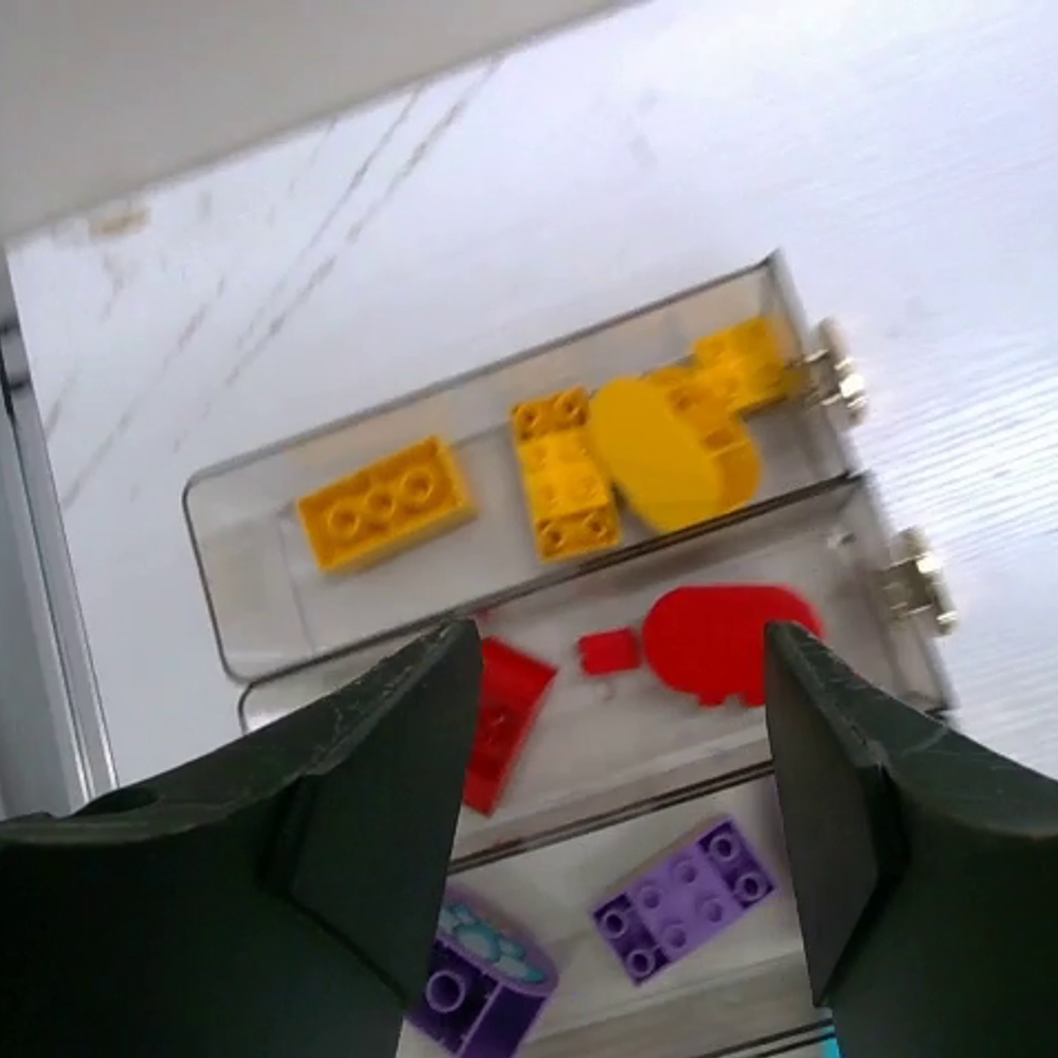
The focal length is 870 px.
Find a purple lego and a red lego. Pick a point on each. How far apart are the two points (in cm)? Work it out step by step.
Purple lego: pixel (709, 879), depth: about 30.8 cm
Red lego: pixel (702, 631), depth: about 30.5 cm
Difference across the image: about 8.9 cm
Depth difference = 30.8 - 30.5 = 0.3 cm
Distance = sqrt(difference across the image^2 + depth difference^2) = sqrt(8.9^2 + 0.3^2) = 8.9 cm
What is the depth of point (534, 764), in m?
0.34
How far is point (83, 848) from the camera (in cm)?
4.8
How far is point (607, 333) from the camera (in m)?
0.35
